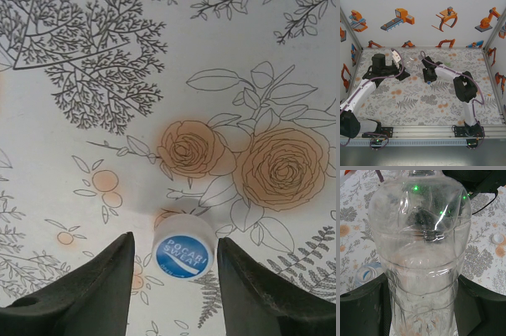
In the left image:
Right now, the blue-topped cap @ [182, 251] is 0.7 cm from the gripper tips.
